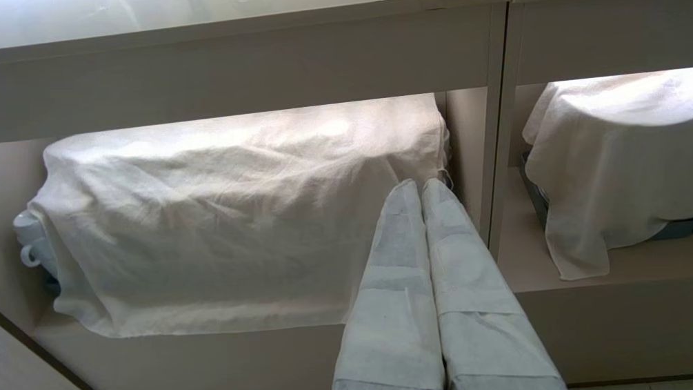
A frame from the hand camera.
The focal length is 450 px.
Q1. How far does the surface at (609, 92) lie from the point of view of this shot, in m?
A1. about 0.691 m

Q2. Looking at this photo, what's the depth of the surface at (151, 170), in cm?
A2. about 82.1 cm

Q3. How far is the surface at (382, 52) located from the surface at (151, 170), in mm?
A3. about 528 mm

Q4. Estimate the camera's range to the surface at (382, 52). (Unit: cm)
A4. about 46.7 cm

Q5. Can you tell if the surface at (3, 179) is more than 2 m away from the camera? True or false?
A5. false

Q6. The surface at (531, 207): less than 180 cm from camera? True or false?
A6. true

